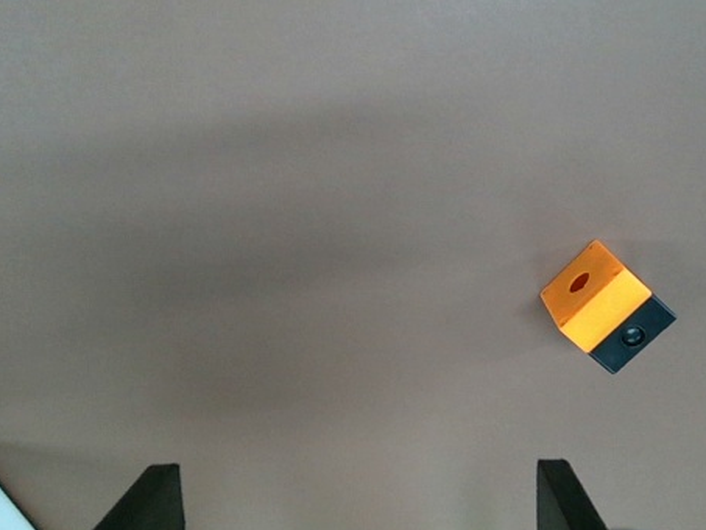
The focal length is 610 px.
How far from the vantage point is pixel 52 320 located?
581 millimetres

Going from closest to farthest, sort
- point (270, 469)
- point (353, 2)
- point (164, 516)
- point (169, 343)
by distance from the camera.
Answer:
point (164, 516)
point (353, 2)
point (169, 343)
point (270, 469)

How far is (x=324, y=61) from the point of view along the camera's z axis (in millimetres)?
481

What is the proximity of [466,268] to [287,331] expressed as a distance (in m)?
0.175

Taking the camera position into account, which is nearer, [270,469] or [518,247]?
[518,247]

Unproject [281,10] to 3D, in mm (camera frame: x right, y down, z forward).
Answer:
(-56, -199, 470)

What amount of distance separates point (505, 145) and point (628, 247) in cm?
14.6

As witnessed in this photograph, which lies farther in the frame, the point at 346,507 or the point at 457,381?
the point at 346,507

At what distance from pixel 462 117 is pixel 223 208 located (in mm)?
218

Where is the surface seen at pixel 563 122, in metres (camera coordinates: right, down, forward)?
(0.174, -0.118, 0.484)

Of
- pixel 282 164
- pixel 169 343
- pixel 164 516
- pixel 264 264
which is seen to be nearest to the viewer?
pixel 164 516

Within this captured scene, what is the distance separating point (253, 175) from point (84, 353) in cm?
24.4

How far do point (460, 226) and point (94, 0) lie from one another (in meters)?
0.345

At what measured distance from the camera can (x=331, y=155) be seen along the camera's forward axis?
50.8 centimetres

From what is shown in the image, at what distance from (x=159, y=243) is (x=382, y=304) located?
0.205 meters

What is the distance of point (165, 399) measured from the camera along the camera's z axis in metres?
0.604

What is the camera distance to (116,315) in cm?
57.6

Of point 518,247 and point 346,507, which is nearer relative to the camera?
point 518,247

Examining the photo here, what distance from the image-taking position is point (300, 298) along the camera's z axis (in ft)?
1.826

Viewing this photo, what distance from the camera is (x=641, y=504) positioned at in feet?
2.018

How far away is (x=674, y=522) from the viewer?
0.621m

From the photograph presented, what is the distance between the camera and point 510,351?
0.561 meters

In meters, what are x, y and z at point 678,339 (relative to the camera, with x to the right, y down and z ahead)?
(0.306, 0.070, 0.545)
